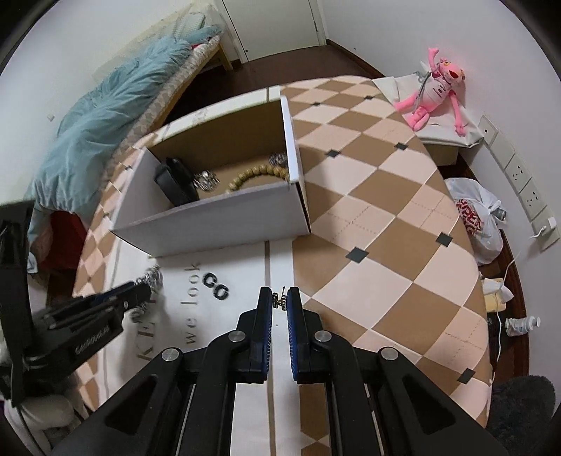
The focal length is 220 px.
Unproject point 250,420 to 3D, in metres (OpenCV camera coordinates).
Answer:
(-0.023, 0.146, 0.128)

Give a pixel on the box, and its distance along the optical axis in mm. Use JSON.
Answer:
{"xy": [223, 217], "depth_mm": 156}

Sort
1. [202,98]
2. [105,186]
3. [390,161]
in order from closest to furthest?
[390,161] → [105,186] → [202,98]

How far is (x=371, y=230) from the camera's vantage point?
6.85 inches

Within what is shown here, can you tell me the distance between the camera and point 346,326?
0.480 ft

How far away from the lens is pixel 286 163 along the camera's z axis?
0.226 meters

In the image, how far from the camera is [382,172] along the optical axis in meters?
0.196

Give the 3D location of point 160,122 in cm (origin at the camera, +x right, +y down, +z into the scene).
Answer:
(-46.8, -45.7, 67.3)

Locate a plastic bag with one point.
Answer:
[476, 217]

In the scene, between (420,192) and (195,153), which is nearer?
(420,192)

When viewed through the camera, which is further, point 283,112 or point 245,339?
point 283,112

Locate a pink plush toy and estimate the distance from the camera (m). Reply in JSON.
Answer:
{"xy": [435, 94], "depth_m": 0.462}

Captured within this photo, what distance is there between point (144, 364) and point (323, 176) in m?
0.275

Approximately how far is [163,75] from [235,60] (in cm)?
162.7

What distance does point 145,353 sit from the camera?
0.570ft

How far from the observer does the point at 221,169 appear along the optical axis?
0.832 ft

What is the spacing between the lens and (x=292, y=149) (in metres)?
0.138

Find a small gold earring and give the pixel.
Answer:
(279,301)

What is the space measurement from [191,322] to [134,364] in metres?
0.101

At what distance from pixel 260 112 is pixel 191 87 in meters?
2.337

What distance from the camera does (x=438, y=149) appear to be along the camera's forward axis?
52.3cm
